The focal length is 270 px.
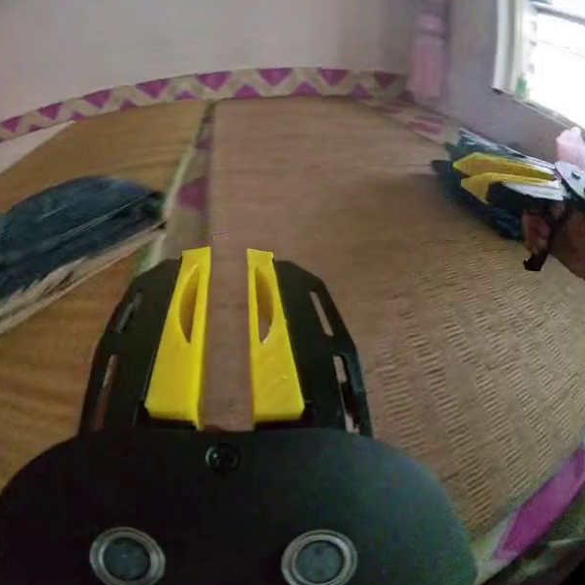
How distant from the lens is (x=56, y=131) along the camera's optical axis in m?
1.045

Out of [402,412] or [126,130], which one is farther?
[126,130]

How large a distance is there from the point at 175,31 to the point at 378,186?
5.169 ft

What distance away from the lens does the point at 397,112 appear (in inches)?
49.20

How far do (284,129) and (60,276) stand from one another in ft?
3.021

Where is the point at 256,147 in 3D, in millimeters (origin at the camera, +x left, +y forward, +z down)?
(102, 778, -454)

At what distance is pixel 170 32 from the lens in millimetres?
1020

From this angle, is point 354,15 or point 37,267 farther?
point 354,15

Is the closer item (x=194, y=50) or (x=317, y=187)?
(x=317, y=187)

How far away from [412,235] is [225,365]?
415 millimetres

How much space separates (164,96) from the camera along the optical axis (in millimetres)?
1289

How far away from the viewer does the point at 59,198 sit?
346mm

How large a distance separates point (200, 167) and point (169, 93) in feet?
3.844

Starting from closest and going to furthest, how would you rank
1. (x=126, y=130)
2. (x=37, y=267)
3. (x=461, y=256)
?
(x=37, y=267) < (x=461, y=256) < (x=126, y=130)

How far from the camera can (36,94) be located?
971 mm

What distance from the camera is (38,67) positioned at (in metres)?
0.846

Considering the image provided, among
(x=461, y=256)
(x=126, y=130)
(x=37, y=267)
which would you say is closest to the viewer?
(x=37, y=267)

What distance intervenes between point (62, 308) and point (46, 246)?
10.2 centimetres

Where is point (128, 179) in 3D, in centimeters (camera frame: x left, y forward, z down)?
(42.6, 58.7, -29.0)

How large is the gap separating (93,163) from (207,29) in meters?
1.206

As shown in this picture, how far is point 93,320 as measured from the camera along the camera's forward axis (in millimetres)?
314

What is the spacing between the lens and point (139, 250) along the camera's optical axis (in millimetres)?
409

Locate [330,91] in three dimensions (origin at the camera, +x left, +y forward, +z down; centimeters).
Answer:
(-31.2, 148.9, -128.4)
